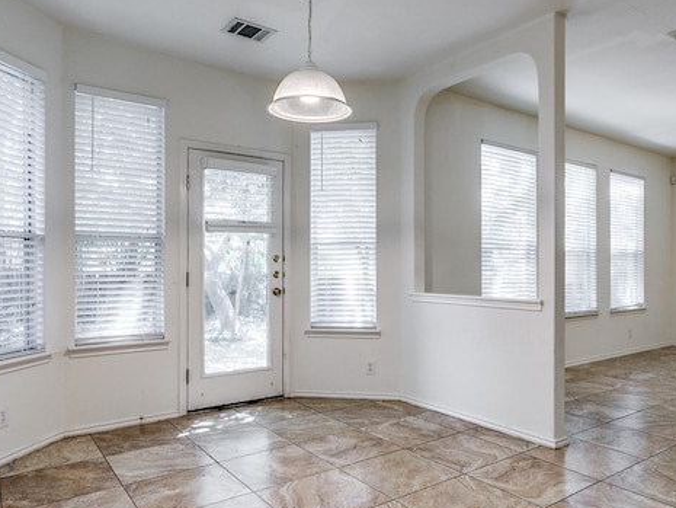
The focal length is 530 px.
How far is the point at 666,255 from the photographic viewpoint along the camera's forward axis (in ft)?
24.9

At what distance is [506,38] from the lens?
374 centimetres

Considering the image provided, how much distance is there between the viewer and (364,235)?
482 cm

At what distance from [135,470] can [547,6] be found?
381 cm

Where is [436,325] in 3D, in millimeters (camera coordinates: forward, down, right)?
(4395, 591, 827)

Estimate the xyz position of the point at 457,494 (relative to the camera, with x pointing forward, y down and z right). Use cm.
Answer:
(283, 128, 64)

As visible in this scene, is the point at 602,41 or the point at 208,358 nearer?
the point at 602,41

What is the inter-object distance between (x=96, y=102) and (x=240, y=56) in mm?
1109

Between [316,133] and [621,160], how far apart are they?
177 inches

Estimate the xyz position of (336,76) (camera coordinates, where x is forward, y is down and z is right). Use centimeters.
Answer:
(472, -157, 0)

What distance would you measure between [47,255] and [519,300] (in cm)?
322

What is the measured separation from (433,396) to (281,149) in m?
2.53

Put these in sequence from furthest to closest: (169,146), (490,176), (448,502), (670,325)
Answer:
(670,325)
(490,176)
(169,146)
(448,502)

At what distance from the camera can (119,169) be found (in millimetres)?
4108

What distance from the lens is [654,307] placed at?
738cm

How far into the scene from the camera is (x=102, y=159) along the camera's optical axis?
403cm

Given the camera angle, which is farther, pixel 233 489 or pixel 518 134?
pixel 518 134

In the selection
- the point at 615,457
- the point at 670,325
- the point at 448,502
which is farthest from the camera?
the point at 670,325

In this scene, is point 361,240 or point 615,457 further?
point 361,240

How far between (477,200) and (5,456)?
4282mm

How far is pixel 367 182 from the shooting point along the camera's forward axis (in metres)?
4.82

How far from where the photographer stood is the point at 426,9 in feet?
11.2

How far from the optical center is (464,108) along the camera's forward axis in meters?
5.21
